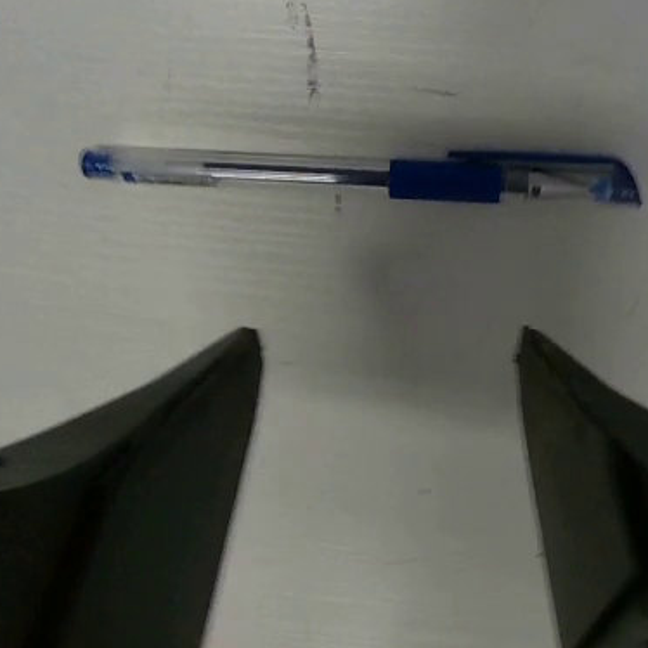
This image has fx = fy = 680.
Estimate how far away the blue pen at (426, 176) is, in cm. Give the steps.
Actual span ≈ 14.9 cm
Endpoints: (82, 172), (633, 179)
Span in the image = √((633 - 82)² + (179 - 172)²) = 551 px
Distance = focal length · actual span / span in the image = 680 · 14.9 / 551 = 18.4 cm
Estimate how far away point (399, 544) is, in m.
0.252
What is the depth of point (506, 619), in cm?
26.8
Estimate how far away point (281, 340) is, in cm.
21.2
